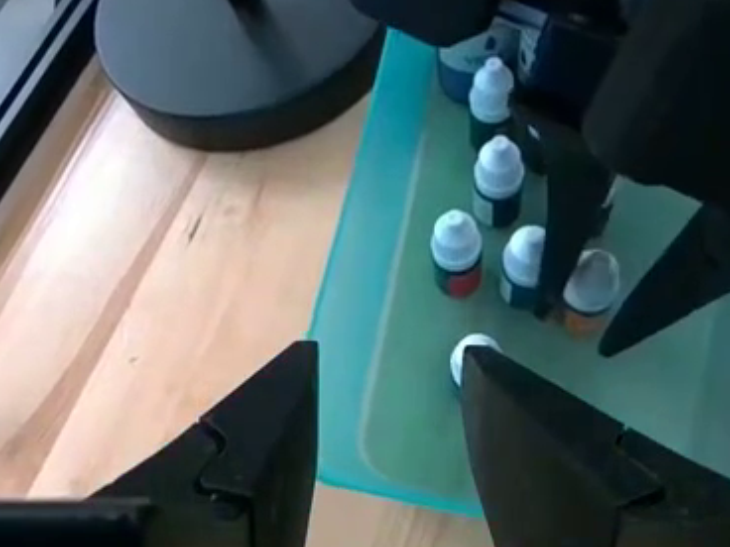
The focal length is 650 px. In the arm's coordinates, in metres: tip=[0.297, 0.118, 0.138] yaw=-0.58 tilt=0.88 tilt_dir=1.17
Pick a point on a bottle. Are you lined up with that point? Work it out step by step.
Bottle: pixel (500, 167)
Going straight down, the gripper lands at: (452, 503)
Offset right in the image ≈ 0.028 m
Offset up in the image ≈ 0.105 m
Image right, in the arm's axes = (cos(yaw), sin(yaw)) = (cos(-0.58), sin(-0.58)) = (0.836, -0.548)
Image up, in the arm's axes = (-sin(yaw), cos(yaw)) = (0.548, 0.836)
Move = offset right × image right + offset up × image up = 0.028 × (0.836, -0.548) + 0.105 × (0.548, 0.836) = (0.081, 0.072) m
Target = tip + move = (0.297, 0.118) + (0.081, 0.072) = (0.378, 0.190) m
Distance to move = √(0.081² + 0.072²) = 0.108 m
Lined up (within 0.02 m)? 0.108 ≥ 0.02, so no
